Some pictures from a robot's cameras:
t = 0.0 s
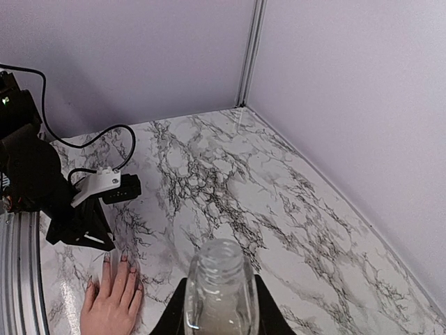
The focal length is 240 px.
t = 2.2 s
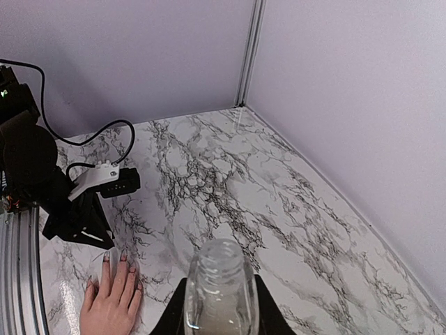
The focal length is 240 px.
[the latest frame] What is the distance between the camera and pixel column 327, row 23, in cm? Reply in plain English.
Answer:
51.0 centimetres from the camera.
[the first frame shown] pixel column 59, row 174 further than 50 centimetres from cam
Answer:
No
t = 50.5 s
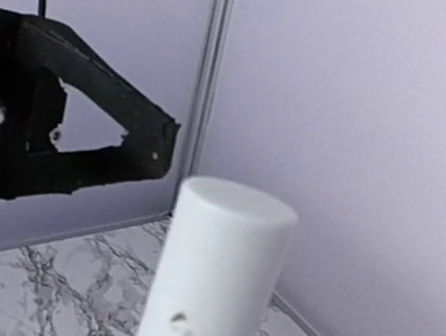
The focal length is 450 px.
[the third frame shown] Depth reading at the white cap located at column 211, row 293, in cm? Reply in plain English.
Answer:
Its depth is about 5.3 centimetres.
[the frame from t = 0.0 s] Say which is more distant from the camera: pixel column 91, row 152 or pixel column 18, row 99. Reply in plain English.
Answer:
I think pixel column 91, row 152.
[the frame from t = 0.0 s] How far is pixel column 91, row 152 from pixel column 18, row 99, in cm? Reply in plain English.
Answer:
39.6 centimetres
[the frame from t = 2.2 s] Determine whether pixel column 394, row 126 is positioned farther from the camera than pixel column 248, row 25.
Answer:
No
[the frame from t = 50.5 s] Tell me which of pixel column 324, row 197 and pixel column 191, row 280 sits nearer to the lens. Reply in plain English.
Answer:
Pixel column 191, row 280 is closer to the camera.
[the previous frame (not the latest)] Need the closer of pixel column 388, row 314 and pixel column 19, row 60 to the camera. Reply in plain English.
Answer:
Pixel column 388, row 314, by the look of it.
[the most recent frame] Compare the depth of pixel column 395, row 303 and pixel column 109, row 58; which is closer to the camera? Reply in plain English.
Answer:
Going with pixel column 395, row 303.
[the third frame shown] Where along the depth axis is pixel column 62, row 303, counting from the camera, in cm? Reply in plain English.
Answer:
64.7 centimetres, roughly.
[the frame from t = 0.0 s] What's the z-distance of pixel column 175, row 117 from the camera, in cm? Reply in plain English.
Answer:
It's about 76.8 centimetres away.
